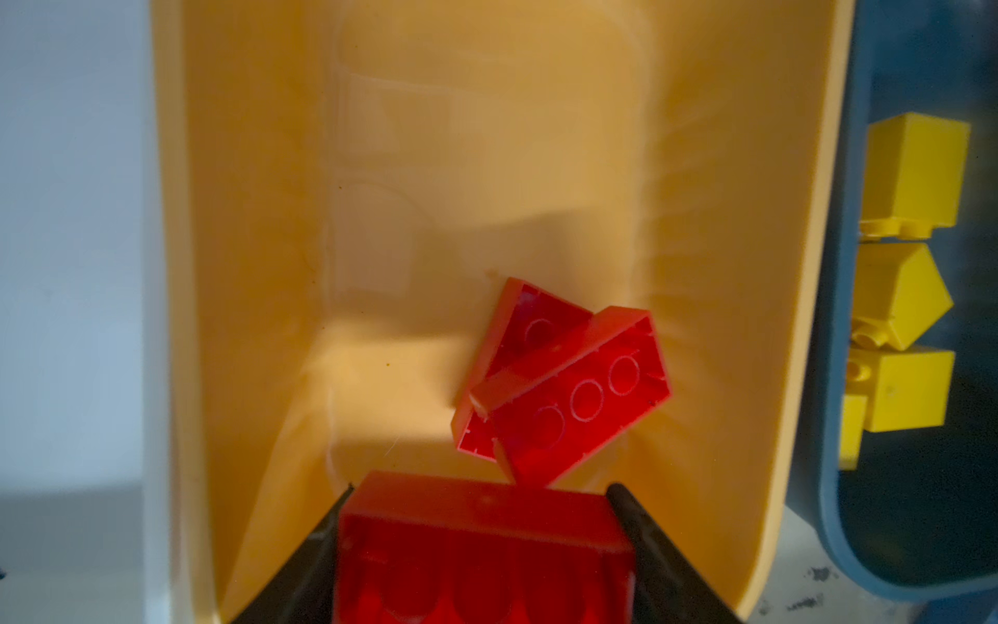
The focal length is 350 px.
Prompt: Which vertical edge of the picture, left or right, is furthest from the square yellow brick located at column 875, row 371?
Response: left

Prompt: Suppose the square yellow brick located at column 875, row 371 were carried across to the other side of the gripper. Would the gripper then be to the left of it, as the camera sees it?
Response: no

Prompt: With focus locked on the red lego located at column 455, row 551, does the square yellow brick located at column 875, row 371 sit behind the focus or in front of the focus?
Response: behind the focus

